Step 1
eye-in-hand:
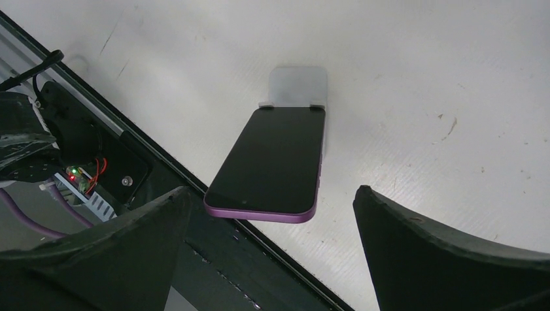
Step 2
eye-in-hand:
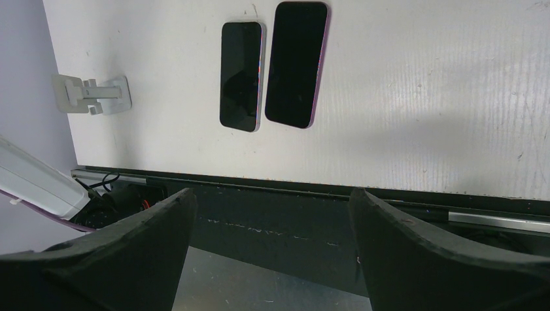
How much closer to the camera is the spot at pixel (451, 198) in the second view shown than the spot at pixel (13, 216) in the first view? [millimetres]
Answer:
147 mm
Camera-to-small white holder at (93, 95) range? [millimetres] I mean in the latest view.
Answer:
503 mm
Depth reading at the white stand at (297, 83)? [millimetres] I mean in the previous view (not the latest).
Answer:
326 mm
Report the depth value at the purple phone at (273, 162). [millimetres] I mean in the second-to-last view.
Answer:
203 mm
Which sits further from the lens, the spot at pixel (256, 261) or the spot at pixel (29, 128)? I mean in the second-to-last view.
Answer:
The spot at pixel (256, 261)
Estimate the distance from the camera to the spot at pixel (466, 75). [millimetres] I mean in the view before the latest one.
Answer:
292 mm
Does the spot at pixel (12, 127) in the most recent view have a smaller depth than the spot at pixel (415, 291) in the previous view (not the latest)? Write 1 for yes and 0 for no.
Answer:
0
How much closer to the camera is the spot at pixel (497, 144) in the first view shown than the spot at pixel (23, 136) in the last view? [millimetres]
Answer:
395 mm
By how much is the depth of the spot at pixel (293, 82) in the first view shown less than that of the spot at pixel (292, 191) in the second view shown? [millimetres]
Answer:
69 mm
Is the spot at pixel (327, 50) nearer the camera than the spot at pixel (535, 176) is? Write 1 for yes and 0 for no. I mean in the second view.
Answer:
0
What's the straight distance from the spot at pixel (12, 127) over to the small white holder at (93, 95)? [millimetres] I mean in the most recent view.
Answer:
347 mm
